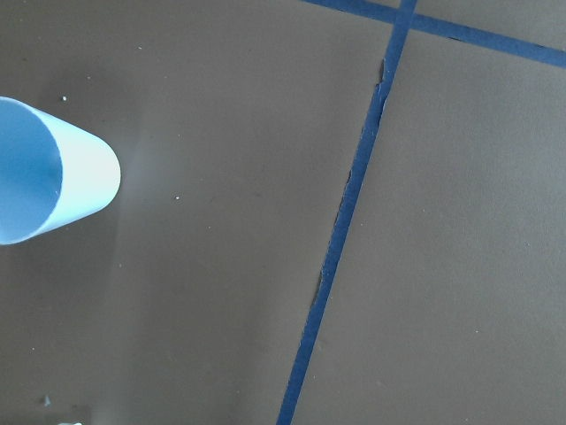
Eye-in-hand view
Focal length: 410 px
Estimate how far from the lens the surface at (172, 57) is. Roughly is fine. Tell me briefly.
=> Maybe 11 in.
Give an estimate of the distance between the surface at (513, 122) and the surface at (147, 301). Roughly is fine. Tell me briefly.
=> It's about 11 in.
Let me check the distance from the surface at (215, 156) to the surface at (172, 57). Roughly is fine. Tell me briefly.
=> 3 in
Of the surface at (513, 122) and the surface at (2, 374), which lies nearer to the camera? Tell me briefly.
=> The surface at (513, 122), by the look of it.
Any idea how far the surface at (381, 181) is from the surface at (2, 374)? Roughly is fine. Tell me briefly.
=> About 13 in, straight-line.
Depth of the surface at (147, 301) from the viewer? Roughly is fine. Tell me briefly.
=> 12 in or so.
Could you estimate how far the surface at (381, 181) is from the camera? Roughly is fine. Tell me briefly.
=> Approximately 11 in.
